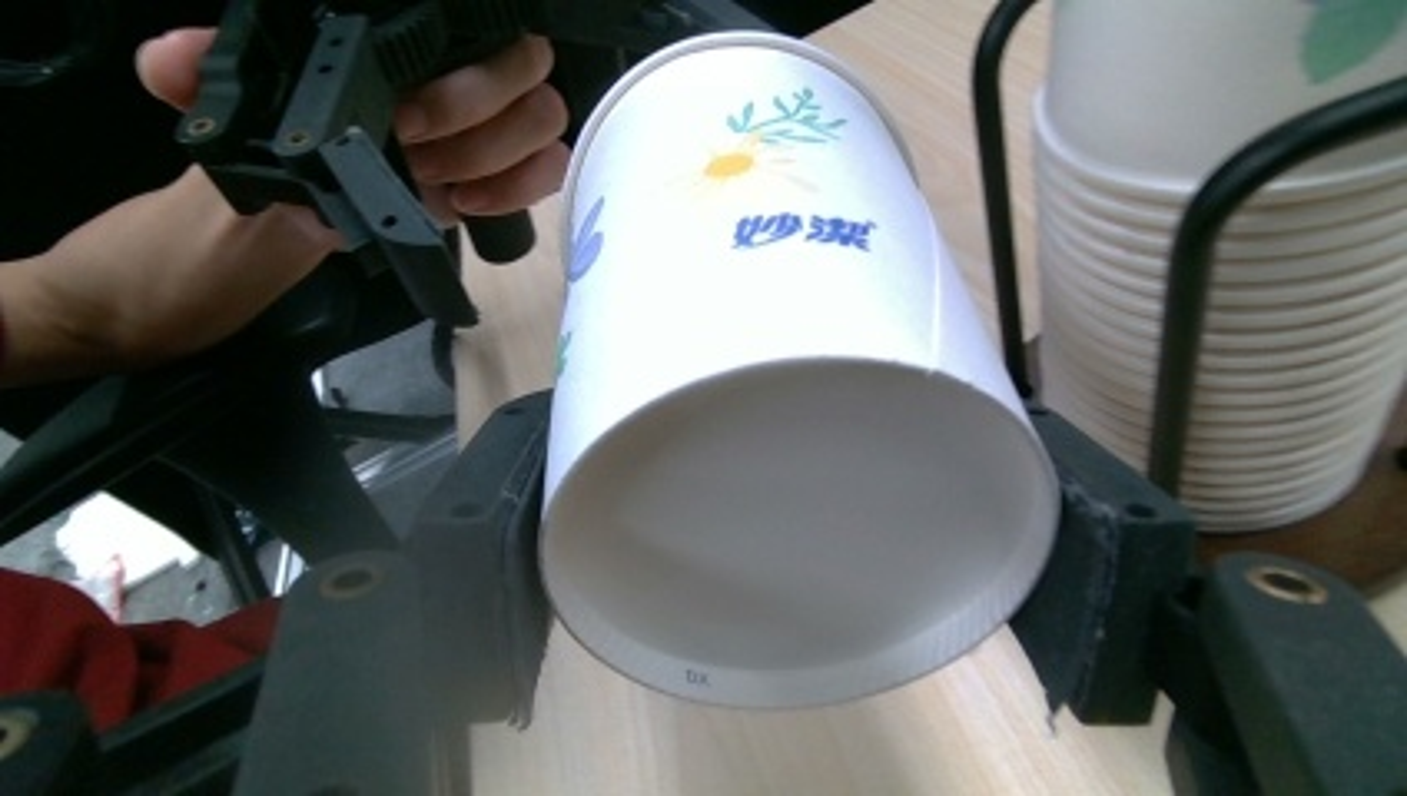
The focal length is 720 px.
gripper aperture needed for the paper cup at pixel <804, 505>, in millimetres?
41 millimetres
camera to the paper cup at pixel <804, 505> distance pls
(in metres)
It's about 0.063 metres away.
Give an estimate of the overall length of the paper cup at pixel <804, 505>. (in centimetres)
That's around 8.4 centimetres.
